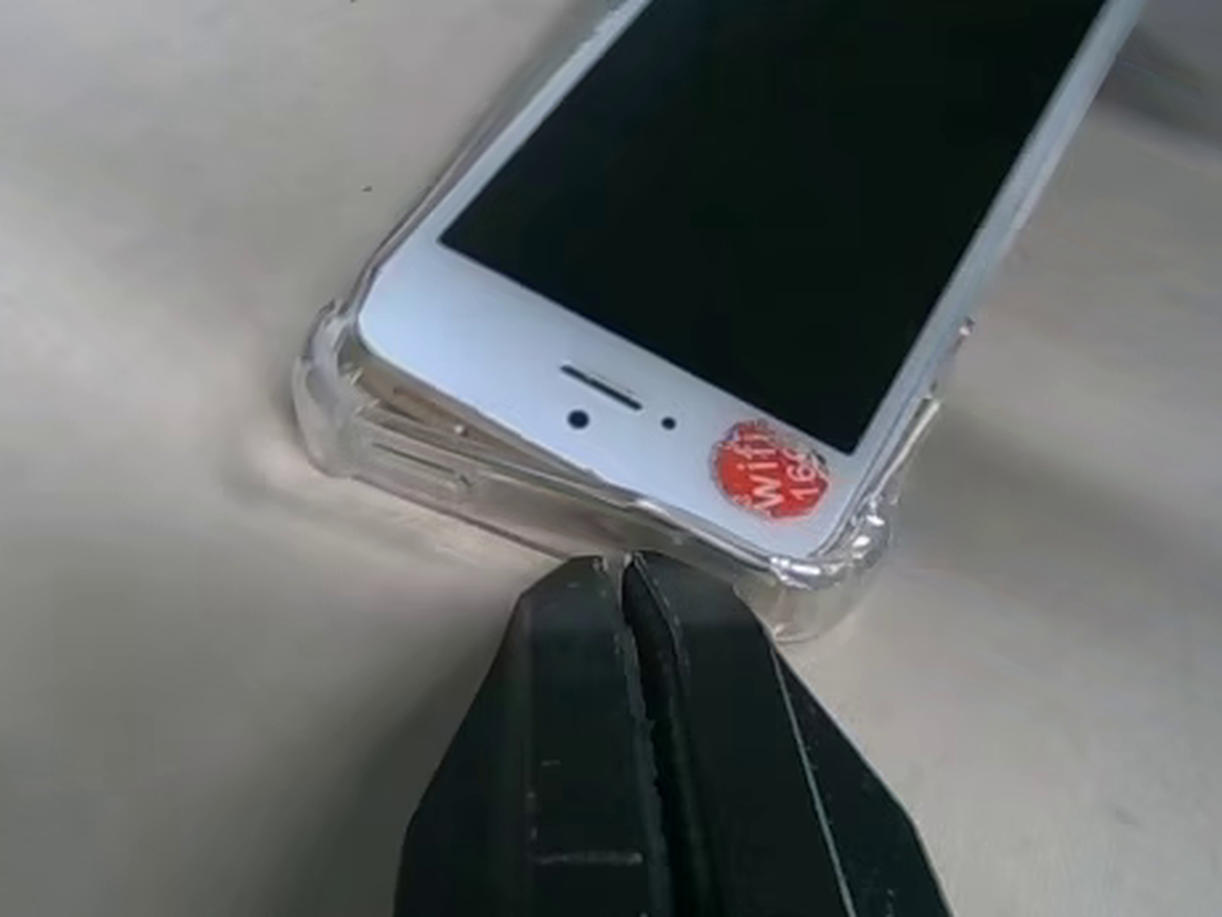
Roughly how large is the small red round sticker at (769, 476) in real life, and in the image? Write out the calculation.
True size ≈ 1.1 cm
Endpoints: (718, 441), (814, 508)
Size in pixels = sqrt((814 - 718)^2 + (508 - 441)^2) = 117 px
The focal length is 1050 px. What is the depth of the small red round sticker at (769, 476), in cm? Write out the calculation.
Distance from the camera = focal length * true size / size in pixels = 1050 * 1.1 / 117 = 9.9 cm
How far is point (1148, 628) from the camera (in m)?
0.108
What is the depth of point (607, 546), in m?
0.106
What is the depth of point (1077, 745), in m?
0.100
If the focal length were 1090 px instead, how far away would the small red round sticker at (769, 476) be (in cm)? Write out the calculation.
Distance from the camera = focal length * true size / size in pixels = 1090 * 1.1 / 117 = 10.2 cm
